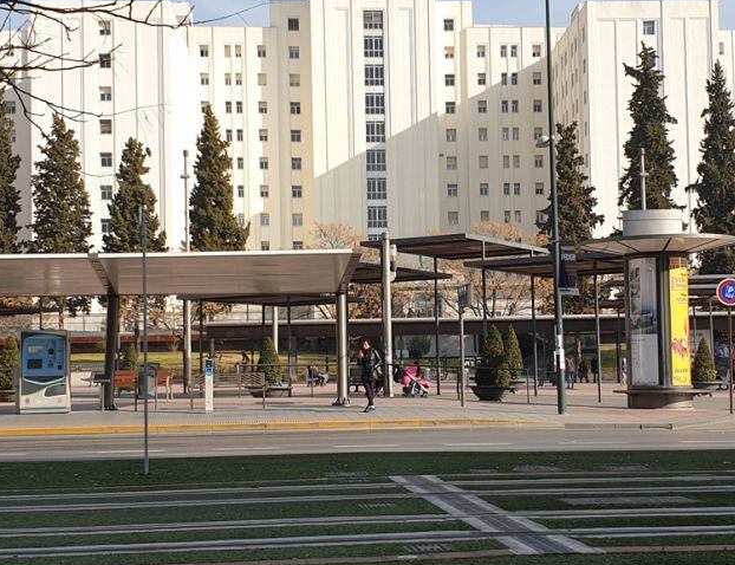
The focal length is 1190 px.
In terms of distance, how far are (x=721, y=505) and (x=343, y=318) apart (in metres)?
20.7

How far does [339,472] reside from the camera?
15.2 metres

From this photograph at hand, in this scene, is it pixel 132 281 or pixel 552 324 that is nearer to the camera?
pixel 132 281

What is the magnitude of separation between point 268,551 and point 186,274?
70.2 ft

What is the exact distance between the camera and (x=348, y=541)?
377 inches

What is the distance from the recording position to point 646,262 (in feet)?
96.6

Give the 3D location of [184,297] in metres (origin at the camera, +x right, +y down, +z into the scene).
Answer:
(-5.86, 0.47, 38.15)

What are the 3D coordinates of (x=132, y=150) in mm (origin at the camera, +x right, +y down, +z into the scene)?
(-14051, -7892, 71128)

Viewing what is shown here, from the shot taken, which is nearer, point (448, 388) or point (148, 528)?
point (148, 528)

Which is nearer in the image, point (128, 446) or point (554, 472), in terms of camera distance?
point (554, 472)

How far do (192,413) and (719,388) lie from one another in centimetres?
1989

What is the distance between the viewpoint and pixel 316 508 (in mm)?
11696

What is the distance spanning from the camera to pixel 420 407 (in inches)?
1187

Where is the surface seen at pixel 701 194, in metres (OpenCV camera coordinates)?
(20.50, -5.41, 73.41)

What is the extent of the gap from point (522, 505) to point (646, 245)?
18.2 meters

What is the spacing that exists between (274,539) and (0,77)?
4832mm

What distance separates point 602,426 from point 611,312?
4639 centimetres

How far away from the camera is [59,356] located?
97.1 feet

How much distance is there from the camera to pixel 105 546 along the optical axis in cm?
956

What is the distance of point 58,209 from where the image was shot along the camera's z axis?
237 feet

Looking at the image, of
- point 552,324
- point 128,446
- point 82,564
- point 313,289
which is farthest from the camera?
point 552,324

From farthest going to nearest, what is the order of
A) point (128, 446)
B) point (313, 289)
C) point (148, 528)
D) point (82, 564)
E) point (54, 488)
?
point (313, 289)
point (128, 446)
point (54, 488)
point (148, 528)
point (82, 564)

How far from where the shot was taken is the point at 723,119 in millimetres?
74263
